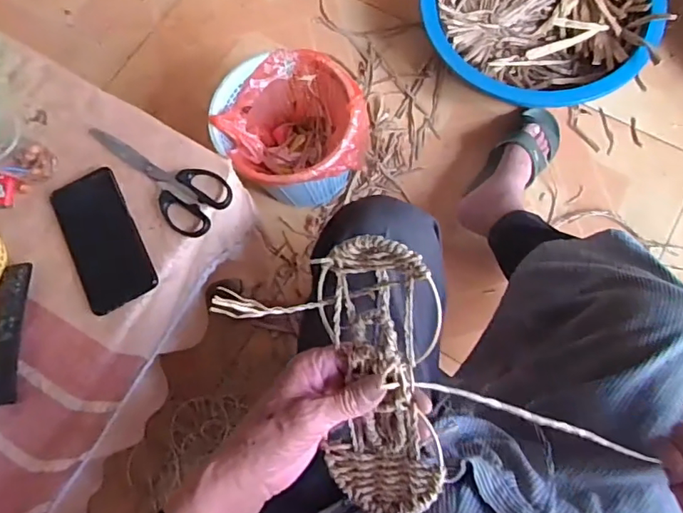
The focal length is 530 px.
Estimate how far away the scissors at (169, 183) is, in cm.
61.6
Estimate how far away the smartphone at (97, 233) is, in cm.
59.4
